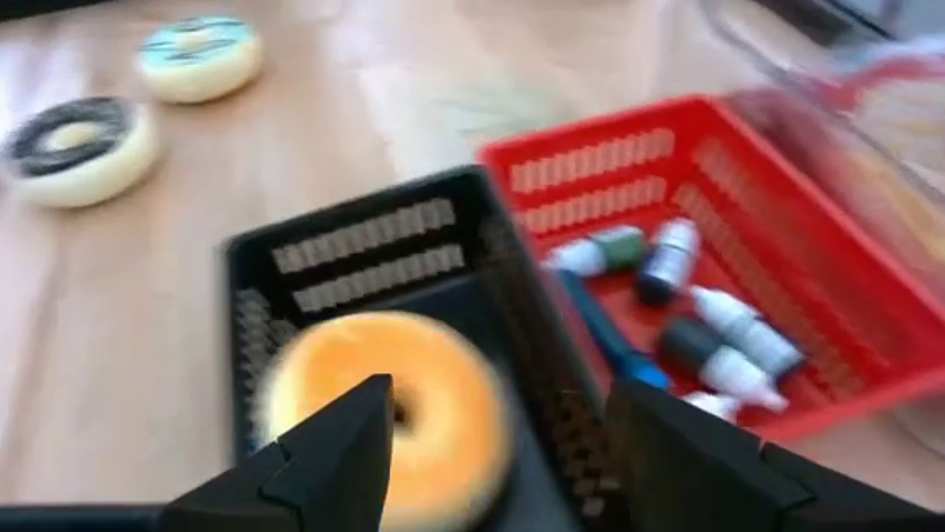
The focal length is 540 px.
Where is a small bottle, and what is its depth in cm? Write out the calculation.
Location: (664, 274)
Opposite edges: (651, 254), (691, 274)
Size in the image = sqrt((691 - 651)^2 + (274 - 254)^2) = 45 px
Actual size: about 2.0 cm
Depth = focal length * actual size / size in the image = 540 * 2.0 / 45 = 24.0 cm
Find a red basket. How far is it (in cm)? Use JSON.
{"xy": [637, 167], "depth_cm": 25.9}
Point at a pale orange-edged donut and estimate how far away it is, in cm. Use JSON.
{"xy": [452, 449], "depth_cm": 17.8}
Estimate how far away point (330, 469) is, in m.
0.07
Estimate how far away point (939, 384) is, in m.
0.16
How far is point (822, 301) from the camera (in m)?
0.20
